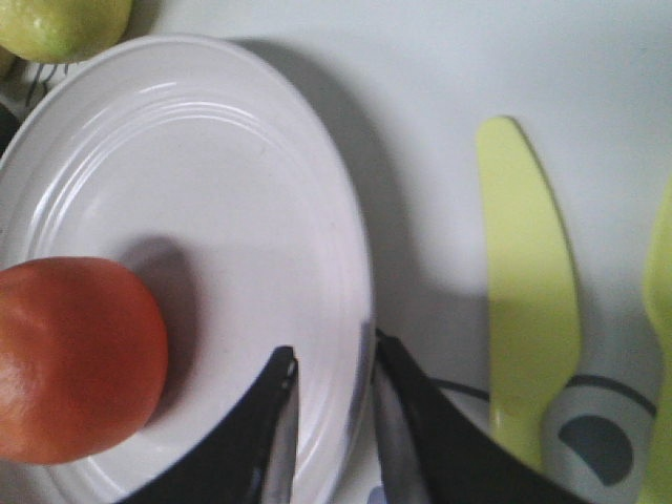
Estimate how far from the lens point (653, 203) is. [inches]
~4.9 in.

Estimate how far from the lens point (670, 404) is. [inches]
~4.6 in.

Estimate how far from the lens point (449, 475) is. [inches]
~2.6 in.

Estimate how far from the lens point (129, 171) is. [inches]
~8.6 in.

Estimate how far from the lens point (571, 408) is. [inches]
~5.0 in.

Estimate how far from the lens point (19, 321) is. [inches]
~5.7 in.

